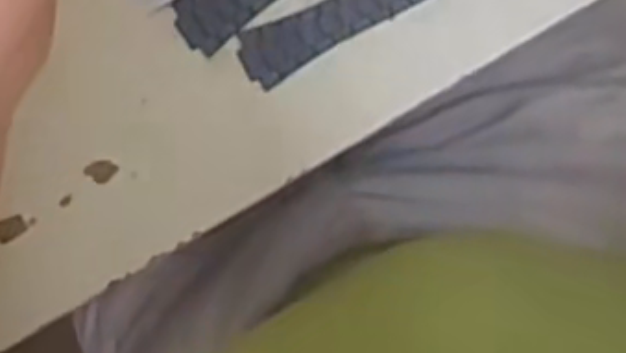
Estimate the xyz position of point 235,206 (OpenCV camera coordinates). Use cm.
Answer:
(-3.2, 1.2, 44.1)

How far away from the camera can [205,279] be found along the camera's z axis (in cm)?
59.4

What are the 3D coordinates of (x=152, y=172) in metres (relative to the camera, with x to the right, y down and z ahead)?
(-0.066, -0.002, 0.441)

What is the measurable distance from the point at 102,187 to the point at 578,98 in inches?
10.71

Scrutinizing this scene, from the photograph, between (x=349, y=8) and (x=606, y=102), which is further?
(x=606, y=102)

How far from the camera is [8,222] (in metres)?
0.44

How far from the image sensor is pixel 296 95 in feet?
1.43

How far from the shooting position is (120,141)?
0.44 m

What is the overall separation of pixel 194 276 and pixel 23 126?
18.4cm

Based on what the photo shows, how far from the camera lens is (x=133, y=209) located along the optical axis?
442 mm

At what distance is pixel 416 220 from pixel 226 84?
169mm

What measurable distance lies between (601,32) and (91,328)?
1.103 ft

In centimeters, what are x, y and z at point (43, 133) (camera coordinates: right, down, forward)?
(-11.1, -1.7, 44.0)

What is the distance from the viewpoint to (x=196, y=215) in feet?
1.45

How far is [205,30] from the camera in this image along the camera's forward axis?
431 mm

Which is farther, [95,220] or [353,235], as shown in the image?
[353,235]

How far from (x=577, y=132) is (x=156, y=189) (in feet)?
0.82

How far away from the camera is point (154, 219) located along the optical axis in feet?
1.45

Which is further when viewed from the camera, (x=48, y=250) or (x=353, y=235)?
(x=353, y=235)

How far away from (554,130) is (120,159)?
24.8 cm

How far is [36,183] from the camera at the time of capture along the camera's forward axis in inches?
17.40
